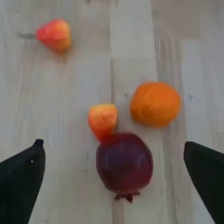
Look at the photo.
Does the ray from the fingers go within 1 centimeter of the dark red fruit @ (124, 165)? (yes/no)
No.
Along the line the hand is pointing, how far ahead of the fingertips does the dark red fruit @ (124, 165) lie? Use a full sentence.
In the pointing direction, the distance still to close between the jaws and the dark red fruit @ (124, 165) is 2.3 centimeters.
